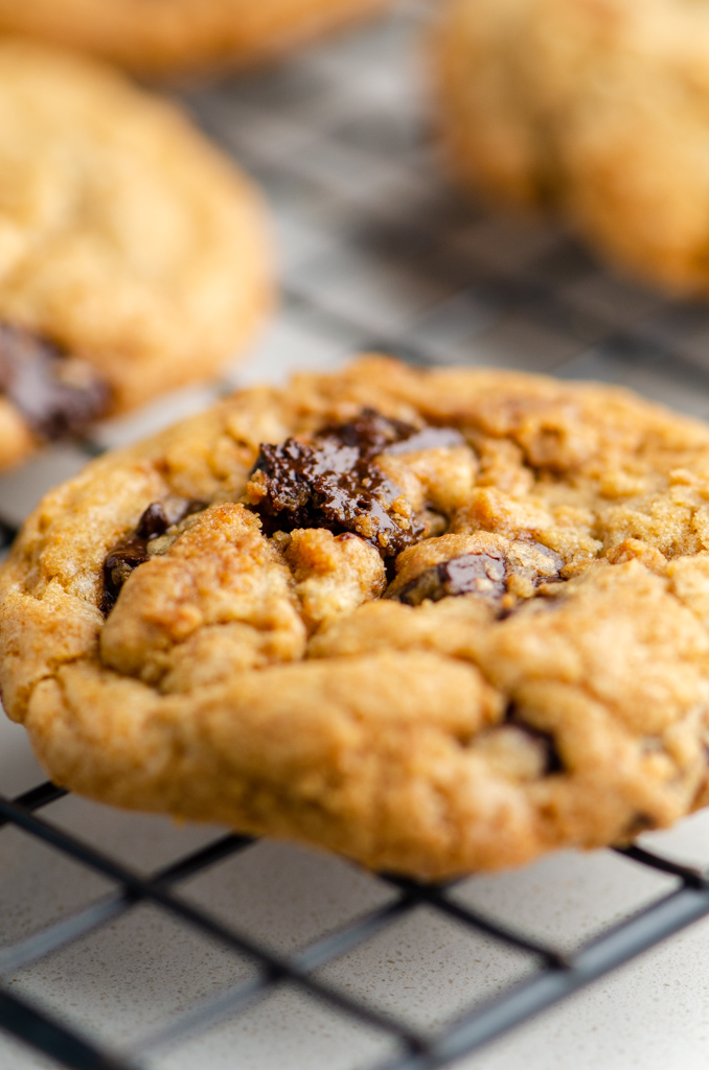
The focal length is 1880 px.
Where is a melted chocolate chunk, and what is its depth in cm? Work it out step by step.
Position in the image: (337, 484)
Edge pixels: (253, 480), (456, 433)
Apparent size = sqrt((456 - 253)^2 + (480 - 433)^2) = 208 px
Actual size ≈ 2.1 cm
Distance = focal length * actual size / apparent size = 1880 * 2.1 / 208 = 19.0 cm
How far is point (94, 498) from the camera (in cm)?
19.6
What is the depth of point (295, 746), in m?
0.16
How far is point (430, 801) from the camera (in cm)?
16.3
